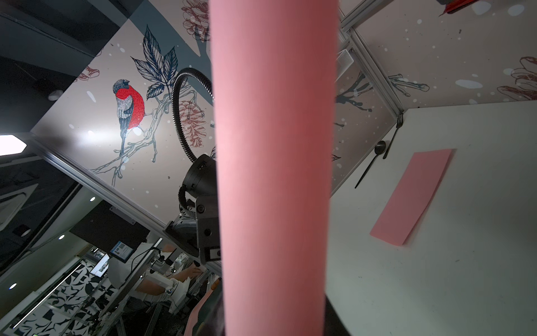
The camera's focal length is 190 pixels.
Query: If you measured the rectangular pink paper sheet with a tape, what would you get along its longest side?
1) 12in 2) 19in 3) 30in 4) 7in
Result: 1) 12in
